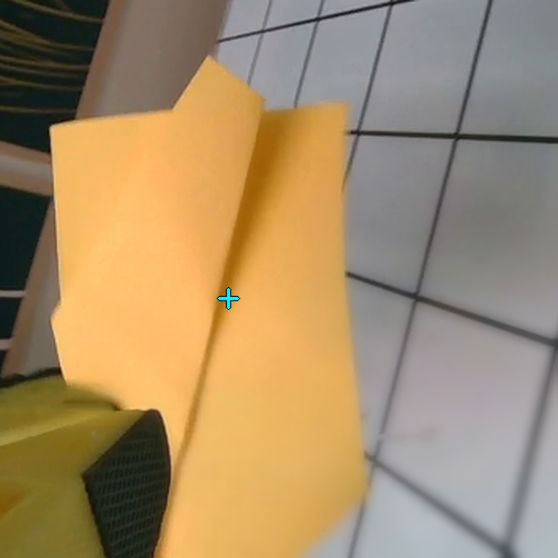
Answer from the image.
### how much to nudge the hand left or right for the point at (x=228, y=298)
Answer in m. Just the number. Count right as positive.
-0.037

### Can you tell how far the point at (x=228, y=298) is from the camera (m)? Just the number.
0.155

